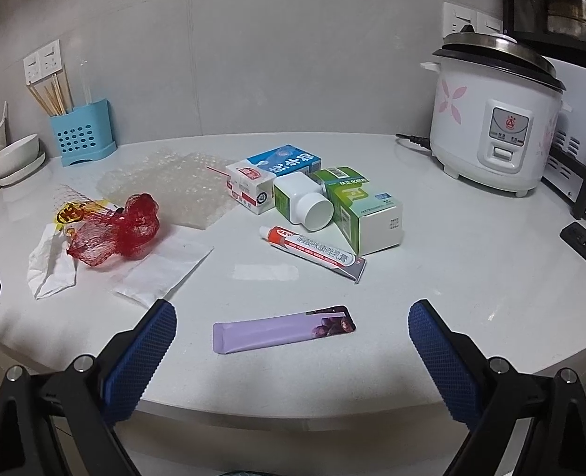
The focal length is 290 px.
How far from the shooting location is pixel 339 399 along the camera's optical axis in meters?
0.165

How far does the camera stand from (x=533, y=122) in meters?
0.277

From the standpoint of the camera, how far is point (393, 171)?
43.7 cm

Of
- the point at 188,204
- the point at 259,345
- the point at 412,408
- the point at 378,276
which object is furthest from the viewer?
the point at 188,204

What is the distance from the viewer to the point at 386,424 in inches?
6.28

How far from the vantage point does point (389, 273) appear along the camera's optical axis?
0.255 metres

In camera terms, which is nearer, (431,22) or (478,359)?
(478,359)

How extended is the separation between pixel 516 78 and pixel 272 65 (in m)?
0.447

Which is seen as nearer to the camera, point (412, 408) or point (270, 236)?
point (412, 408)

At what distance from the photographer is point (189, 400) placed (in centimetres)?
16.2

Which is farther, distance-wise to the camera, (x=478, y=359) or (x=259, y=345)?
(x=259, y=345)

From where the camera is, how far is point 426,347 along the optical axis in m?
0.094

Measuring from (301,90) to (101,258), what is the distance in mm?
485

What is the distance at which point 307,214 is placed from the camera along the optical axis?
291 millimetres

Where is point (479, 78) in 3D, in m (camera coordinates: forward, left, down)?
(0.294, -0.262, -0.220)

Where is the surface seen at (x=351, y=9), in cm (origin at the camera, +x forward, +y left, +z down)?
(42.6, -11.5, -44.6)

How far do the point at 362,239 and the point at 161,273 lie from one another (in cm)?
19.2

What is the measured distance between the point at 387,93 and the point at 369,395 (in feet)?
1.862

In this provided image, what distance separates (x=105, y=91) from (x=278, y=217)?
1.868 ft

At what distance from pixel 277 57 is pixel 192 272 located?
461mm

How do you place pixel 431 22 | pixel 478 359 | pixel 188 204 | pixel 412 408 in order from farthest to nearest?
1. pixel 431 22
2. pixel 188 204
3. pixel 412 408
4. pixel 478 359

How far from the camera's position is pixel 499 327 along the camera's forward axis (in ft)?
0.634

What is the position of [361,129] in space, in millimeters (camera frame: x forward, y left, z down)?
(585, -150, -235)
